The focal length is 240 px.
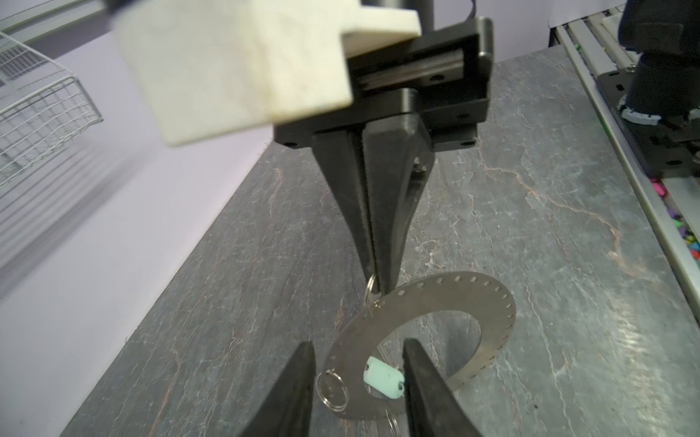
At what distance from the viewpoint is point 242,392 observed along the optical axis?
289 millimetres

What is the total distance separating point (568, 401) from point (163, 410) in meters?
0.44

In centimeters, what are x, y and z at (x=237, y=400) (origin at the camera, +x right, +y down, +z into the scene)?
(-13.6, 20.2, 28.6)

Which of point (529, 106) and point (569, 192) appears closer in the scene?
point (569, 192)

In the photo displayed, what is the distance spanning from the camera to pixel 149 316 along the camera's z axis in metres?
0.45

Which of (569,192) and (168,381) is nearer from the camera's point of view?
(569,192)

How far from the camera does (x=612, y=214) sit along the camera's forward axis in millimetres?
247

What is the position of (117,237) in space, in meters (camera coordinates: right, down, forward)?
(-0.445, 0.039, 0.461)

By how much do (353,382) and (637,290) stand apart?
24.6 centimetres

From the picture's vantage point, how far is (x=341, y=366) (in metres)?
0.14

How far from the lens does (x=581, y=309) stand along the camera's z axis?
212 mm

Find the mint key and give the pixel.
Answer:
(382,380)

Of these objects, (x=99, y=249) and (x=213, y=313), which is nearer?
(x=213, y=313)

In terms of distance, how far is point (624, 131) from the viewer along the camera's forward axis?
0.29 metres

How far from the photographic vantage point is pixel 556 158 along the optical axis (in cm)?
31.3

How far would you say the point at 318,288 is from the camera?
338 millimetres

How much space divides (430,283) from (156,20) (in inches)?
5.23

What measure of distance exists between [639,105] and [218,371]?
596 mm
